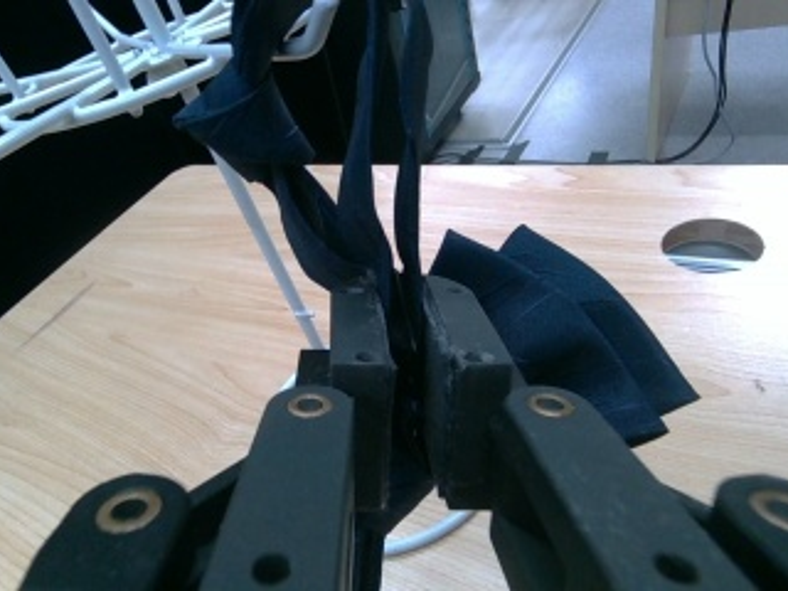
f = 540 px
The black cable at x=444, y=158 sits 70.4 inches from the camera.
